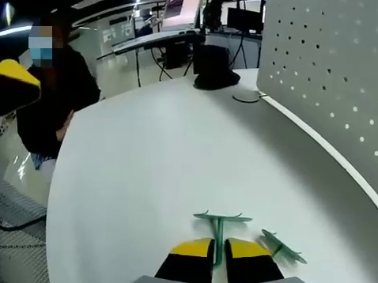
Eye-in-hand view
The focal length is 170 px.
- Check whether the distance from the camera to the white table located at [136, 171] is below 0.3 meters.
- yes
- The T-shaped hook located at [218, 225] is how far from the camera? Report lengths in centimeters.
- 12 centimeters
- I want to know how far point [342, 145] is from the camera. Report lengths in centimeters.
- 15 centimeters
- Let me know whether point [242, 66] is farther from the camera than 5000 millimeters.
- no
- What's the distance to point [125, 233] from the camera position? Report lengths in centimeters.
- 12 centimeters
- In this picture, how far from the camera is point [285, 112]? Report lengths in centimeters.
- 25 centimeters
